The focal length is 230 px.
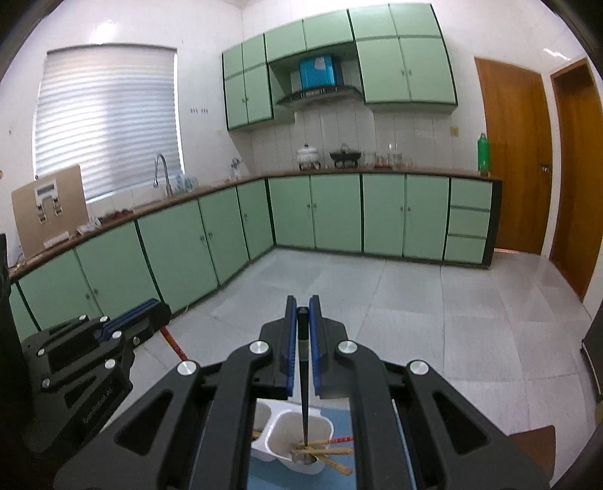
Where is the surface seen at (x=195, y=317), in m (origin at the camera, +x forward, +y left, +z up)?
(1.414, 0.738, -0.488)

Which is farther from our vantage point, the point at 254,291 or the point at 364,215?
the point at 364,215

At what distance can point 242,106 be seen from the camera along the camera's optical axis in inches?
81.61

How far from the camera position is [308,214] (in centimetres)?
212.7

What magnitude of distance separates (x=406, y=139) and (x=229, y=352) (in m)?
2.276

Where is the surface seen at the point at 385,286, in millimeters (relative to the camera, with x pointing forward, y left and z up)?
(1570, -595, -288)

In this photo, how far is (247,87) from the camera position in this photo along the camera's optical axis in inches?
77.14

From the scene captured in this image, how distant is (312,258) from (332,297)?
64.7 centimetres

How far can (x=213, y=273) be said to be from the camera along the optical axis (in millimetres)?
1660

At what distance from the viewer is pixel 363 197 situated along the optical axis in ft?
5.995

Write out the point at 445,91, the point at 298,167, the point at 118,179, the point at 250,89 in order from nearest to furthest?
the point at 445,91
the point at 118,179
the point at 250,89
the point at 298,167

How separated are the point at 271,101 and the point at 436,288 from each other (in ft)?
7.231

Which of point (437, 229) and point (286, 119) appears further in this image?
point (286, 119)

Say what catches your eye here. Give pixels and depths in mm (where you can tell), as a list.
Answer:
- holder [324,426]: 222 mm
- black chopstick [303,387]

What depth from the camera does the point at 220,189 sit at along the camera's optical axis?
1672 mm

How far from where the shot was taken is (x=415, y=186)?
62.50 inches

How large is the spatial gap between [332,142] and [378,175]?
829 mm

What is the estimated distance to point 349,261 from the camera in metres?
2.005
